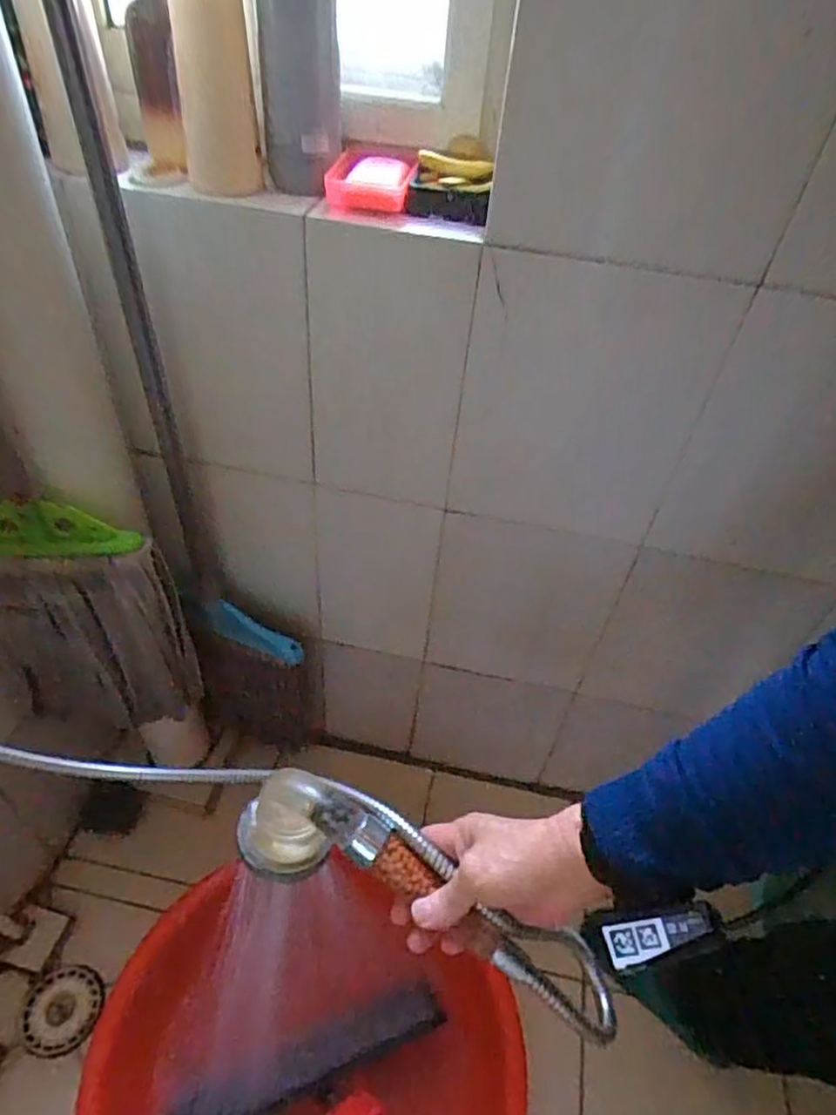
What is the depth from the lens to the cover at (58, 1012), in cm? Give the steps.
Edge pixels: (63, 966), (62, 1057)
True size parallel to the image plane ≈ 12.8 cm
Apparent size = √((63 - 62)² + (1057 - 966)²) = 91 px
Focal length ≈ 660 px
Distance = focal length · true size / apparent size = 660 · 12.8 / 91 = 92.8 cm
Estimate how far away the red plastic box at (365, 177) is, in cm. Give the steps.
Edge pixels: (323, 180), (413, 180)
True size parallel to the image plane ≈ 8.5 cm
Apparent size = 413 - 323 = 90 px
Distance = focal length · true size / apparent size = 660 · 8.5 / 90 = 62.3 cm
